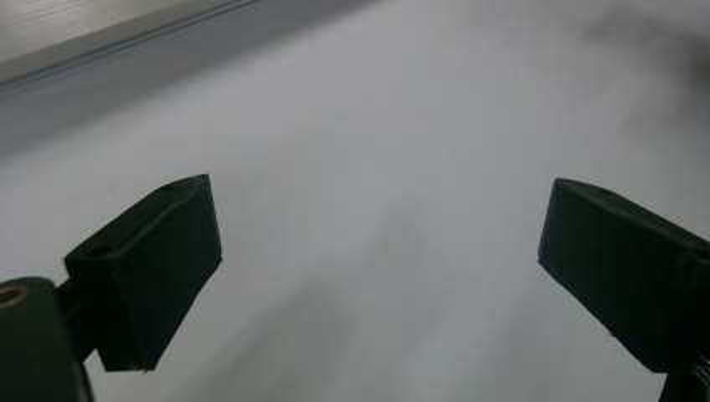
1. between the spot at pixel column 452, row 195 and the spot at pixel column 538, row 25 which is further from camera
spot at pixel column 538, row 25
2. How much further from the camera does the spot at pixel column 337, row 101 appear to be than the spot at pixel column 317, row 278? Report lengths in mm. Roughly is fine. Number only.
60
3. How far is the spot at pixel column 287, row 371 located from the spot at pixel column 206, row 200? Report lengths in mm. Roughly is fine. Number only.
72
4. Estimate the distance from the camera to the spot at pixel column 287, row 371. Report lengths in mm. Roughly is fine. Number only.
127
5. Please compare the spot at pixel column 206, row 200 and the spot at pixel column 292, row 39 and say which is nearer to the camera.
spot at pixel column 206, row 200
